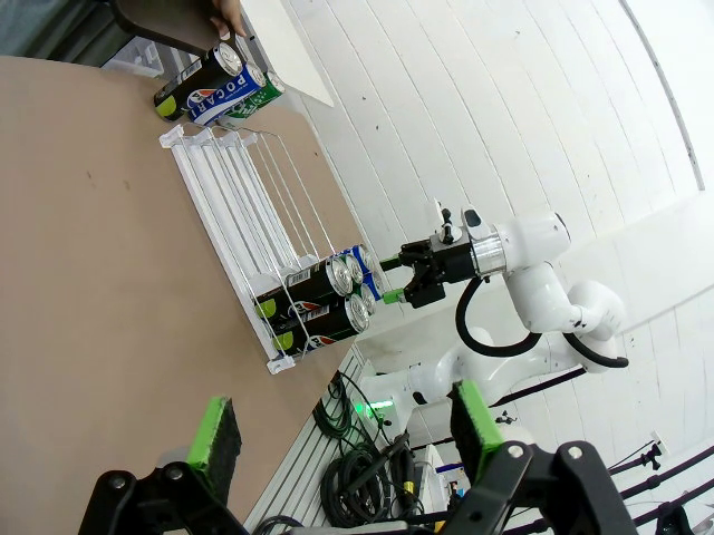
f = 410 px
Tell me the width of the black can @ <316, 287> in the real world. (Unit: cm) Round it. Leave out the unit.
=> 5
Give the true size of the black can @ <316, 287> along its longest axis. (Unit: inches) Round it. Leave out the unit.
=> 6
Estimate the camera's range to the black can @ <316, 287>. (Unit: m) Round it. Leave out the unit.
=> 0.53
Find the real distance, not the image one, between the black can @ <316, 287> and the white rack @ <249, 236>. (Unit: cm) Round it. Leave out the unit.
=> 17
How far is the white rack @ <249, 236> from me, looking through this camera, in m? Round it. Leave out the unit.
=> 0.62
